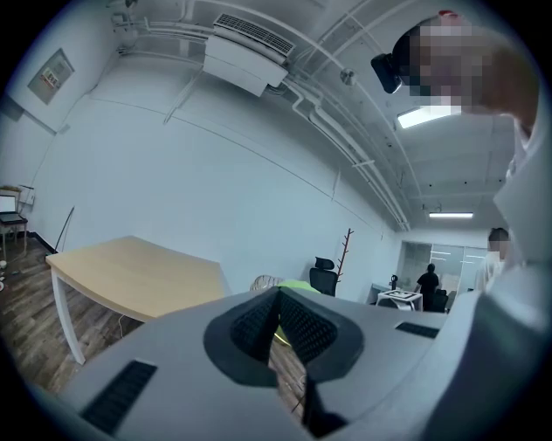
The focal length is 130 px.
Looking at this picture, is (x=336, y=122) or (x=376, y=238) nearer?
(x=336, y=122)

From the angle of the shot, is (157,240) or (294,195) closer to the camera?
(157,240)

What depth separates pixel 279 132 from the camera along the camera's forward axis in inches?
65.21

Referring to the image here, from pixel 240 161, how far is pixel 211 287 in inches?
51.99

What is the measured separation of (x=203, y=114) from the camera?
121.5 cm

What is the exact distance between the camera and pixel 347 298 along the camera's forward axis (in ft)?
7.960

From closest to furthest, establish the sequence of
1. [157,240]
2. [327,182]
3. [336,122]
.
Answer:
[157,240]
[336,122]
[327,182]

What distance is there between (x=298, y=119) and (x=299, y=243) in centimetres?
195.8

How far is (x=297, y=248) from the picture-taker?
1807mm

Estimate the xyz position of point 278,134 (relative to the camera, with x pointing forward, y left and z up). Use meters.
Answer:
(1.650, -0.030, 1.195)

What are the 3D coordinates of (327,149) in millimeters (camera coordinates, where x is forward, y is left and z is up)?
(2079, -916, 1252)

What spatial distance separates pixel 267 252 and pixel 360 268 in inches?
91.74

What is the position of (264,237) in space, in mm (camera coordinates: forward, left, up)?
(1591, 144, -214)

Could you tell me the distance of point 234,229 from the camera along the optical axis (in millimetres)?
1433

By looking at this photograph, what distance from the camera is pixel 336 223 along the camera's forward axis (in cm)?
216.3

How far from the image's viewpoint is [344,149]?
167.4 centimetres

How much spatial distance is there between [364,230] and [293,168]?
7.039ft

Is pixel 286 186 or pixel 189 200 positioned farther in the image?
pixel 286 186

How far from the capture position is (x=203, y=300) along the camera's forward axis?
0.590 metres

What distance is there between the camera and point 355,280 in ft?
8.264

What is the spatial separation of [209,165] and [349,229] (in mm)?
2186

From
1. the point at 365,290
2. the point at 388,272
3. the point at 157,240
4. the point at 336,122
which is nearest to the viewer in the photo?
the point at 157,240

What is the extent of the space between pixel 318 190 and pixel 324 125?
939 millimetres
